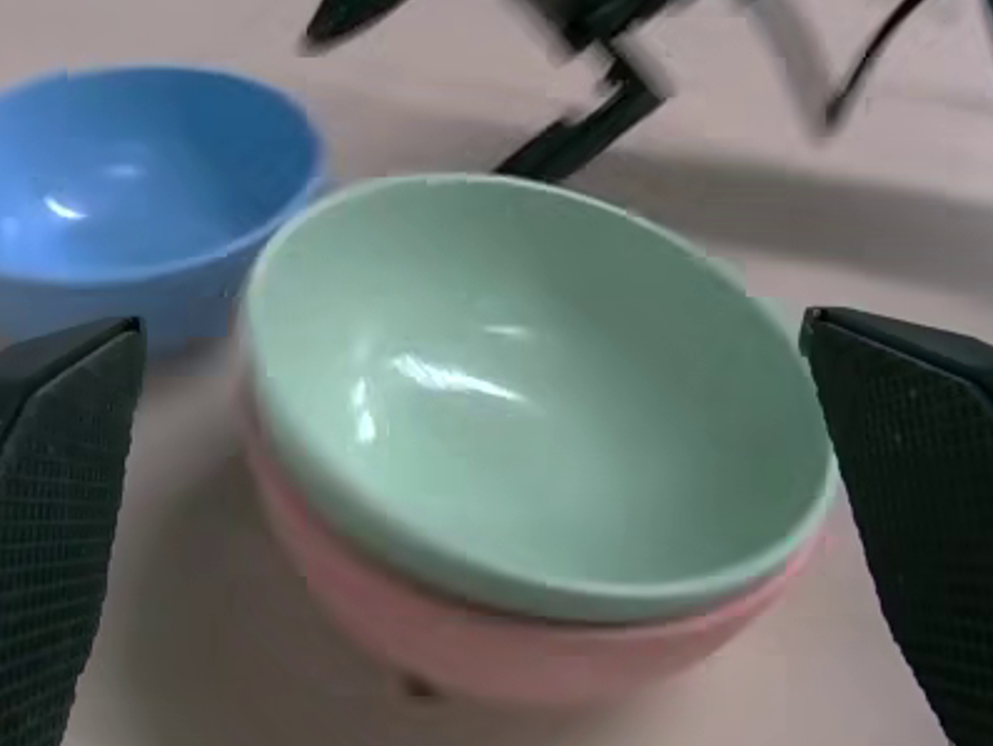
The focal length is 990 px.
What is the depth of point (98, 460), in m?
0.087
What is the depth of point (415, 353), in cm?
28.7
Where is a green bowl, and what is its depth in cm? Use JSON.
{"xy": [522, 395], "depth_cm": 28.5}
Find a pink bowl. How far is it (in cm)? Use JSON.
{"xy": [467, 649], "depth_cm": 18.7}
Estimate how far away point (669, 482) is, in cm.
25.4
